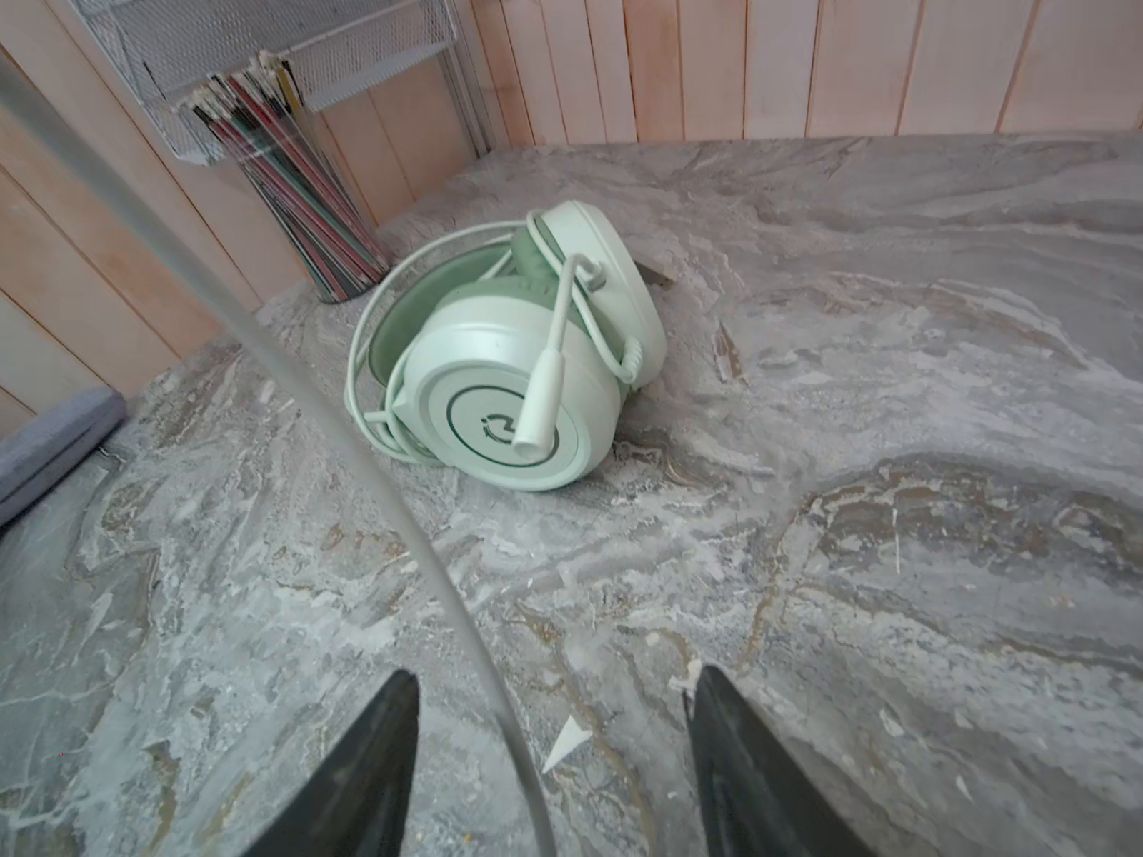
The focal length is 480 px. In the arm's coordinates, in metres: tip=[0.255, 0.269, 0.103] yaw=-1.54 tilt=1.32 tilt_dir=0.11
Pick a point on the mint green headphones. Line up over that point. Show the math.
Mint green headphones: pixel (511, 349)
Going straight down, the gripper lands at: (629, 805)
Error right in the picture: about -0.013 m
Error up in the picture: about 0.116 m
Picture right, in the arm's axes = (cos(yaw), sin(yaw)) = (cos(-1.54), sin(-1.54)) = (0.031, -1.000)
Picture up, in the arm's axes = (-sin(yaw), cos(yaw)) = (1.000, 0.031)
Move = error right * picture right + error up * picture up = -0.013 * (0.031, -1.000) + 0.116 * (1.000, 0.031) = (0.116, 0.017) m
Target = tip + move = (0.255, 0.269) + (0.116, 0.017) = (0.371, 0.286) m
Distance to move = sqrt(0.116^2 + 0.017^2) = 0.117 m
Lined up before the move (within 0.02 m)? 0.117 >= 0.02, so no
